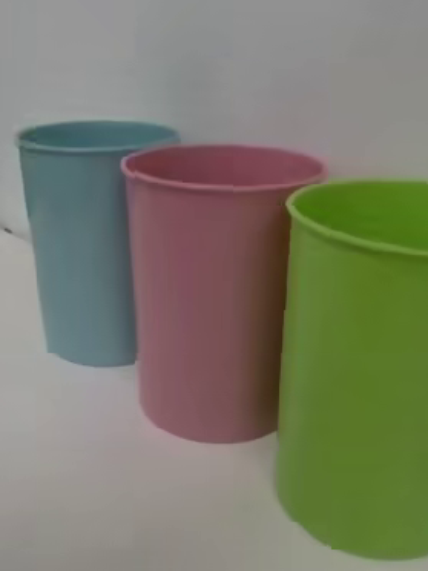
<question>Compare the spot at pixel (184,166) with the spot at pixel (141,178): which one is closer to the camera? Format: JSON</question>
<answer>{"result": "spot at pixel (141,178)"}</answer>
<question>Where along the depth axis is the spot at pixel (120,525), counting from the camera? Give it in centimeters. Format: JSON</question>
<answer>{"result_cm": 42.2}</answer>
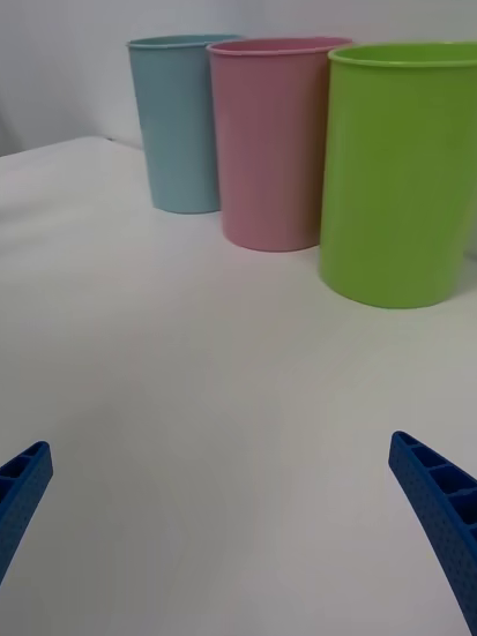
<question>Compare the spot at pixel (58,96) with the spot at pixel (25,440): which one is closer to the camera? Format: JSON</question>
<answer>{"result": "spot at pixel (25,440)"}</answer>
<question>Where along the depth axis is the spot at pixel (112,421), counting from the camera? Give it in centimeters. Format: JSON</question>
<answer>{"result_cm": 35.3}</answer>
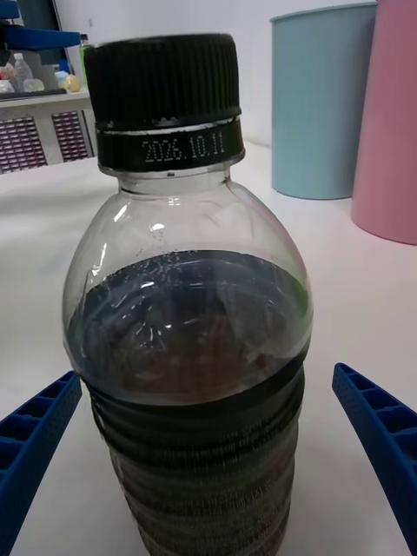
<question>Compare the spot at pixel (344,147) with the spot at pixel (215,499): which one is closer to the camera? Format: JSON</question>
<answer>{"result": "spot at pixel (215,499)"}</answer>
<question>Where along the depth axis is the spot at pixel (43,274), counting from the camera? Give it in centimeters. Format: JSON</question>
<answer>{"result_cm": 37.0}</answer>
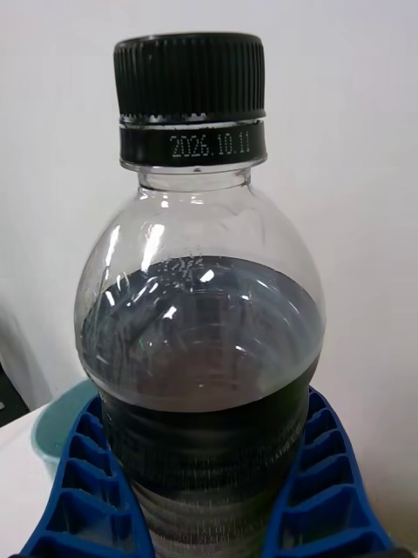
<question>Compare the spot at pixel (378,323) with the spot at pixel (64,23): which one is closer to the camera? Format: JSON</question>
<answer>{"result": "spot at pixel (378,323)"}</answer>
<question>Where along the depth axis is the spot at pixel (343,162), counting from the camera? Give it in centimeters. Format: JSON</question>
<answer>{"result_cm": 33.6}</answer>
